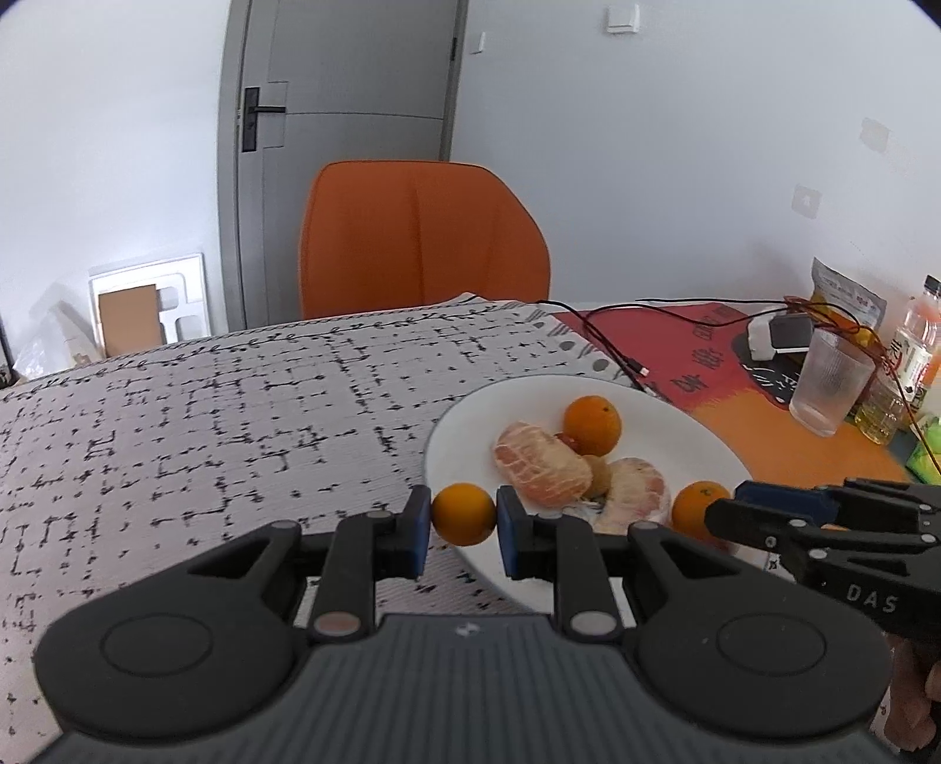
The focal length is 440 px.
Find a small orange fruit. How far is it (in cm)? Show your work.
Pixel: (462, 510)
Edge pixels: (463, 483), (463, 546)
Size in the image = 546 − 483 = 63 px
True size ≈ 2.0 cm
Distance = focal length × true size ÷ size in the image = 440 × 2.0 ÷ 63 = 14.0 cm
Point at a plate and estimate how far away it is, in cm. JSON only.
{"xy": [661, 434], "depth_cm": 29.1}
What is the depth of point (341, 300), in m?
0.613
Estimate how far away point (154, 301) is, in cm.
123.4
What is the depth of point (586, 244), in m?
1.075
